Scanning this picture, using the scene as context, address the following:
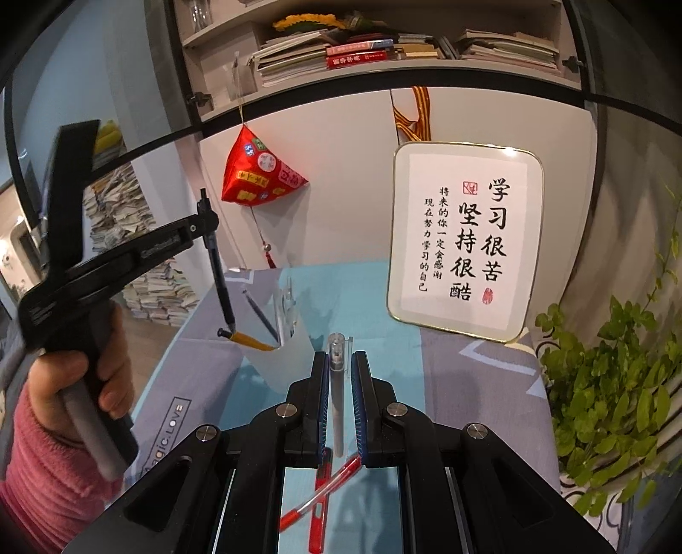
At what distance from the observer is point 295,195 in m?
0.635

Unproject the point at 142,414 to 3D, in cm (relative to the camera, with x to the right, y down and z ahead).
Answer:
(-31.1, 19.6, 29.4)

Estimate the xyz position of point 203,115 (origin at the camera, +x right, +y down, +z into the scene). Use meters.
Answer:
(-0.368, -0.478, 0.526)

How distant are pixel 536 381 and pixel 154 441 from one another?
1.673ft

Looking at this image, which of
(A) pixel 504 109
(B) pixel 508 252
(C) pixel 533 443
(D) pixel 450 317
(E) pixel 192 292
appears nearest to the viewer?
(C) pixel 533 443

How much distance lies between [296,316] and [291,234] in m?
0.491

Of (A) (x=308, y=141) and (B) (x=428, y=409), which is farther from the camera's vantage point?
(A) (x=308, y=141)

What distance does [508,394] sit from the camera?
238mm

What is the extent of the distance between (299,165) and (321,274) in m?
0.293

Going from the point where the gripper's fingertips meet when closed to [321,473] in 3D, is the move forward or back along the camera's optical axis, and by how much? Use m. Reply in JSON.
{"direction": "forward", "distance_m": 0.090}

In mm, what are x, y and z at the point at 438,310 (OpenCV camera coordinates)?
(129, 25, 325)

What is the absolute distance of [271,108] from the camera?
1.647 feet

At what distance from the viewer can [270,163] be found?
1.669 feet

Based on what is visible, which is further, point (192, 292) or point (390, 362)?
point (192, 292)

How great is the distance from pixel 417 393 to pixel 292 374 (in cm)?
14.3

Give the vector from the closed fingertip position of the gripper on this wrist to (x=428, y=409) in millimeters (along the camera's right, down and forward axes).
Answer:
(96, 93, 125)

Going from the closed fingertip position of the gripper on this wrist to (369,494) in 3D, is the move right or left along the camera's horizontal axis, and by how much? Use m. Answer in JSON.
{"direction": "right", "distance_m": 0.028}

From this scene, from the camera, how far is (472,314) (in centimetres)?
30.3

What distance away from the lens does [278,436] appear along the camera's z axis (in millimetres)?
65

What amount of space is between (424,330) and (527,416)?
18.1 cm

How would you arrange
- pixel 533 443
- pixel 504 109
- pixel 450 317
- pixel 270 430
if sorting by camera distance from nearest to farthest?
pixel 270 430 → pixel 533 443 → pixel 450 317 → pixel 504 109

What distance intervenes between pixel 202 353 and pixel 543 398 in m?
0.489

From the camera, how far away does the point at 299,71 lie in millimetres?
462

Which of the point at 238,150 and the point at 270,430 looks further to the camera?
the point at 238,150

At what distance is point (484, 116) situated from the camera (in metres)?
0.405

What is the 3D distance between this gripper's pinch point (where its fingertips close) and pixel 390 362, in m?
0.201

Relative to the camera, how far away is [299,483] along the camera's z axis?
215mm
